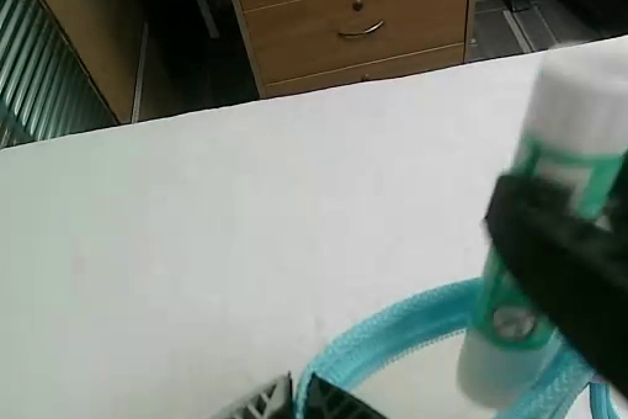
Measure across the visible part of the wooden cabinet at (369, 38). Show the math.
Actual span ≈ 49.4 cm
Opposite edges: (244, 38), (468, 38)
Span in the image = 468 - 244 = 224 px
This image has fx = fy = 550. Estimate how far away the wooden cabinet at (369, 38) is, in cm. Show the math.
Depth = focal length · actual span / span in the image = 550 · 49.4 / 224 = 121.3 cm
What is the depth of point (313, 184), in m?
0.410
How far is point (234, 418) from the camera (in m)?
0.114
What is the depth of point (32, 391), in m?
0.350
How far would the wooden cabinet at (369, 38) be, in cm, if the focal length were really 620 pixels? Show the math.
Depth = focal length · actual span / span in the image = 620 · 49.4 / 224 = 136.7 cm
